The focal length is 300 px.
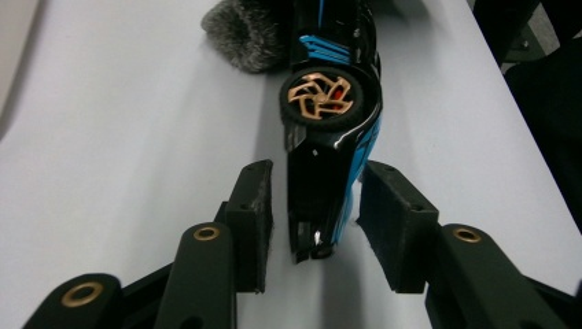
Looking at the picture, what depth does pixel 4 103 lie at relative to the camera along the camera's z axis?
0.162m

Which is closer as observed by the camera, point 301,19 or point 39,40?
point 301,19

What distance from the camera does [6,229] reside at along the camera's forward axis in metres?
0.126

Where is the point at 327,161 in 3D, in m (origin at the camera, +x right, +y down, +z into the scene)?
(0.009, -0.001, 0.070)

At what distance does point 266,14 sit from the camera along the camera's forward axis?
0.157m

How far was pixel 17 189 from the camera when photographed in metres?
0.135

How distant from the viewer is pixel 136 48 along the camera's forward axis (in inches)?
7.32

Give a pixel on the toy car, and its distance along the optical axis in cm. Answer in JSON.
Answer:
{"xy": [332, 110], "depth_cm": 7.1}

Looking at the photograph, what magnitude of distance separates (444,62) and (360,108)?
14.2 cm

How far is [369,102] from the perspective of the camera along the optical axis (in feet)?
0.241

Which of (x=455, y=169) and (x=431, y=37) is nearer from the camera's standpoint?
(x=455, y=169)

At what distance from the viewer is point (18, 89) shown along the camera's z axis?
16.7 cm

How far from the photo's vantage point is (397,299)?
11.2 cm

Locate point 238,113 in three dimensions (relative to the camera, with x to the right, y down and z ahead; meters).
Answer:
(-0.028, -0.028, 0.159)

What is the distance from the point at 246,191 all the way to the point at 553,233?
0.435ft

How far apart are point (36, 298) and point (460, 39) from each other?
25.6 cm

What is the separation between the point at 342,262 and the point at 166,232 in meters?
0.074

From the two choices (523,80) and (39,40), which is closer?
(39,40)
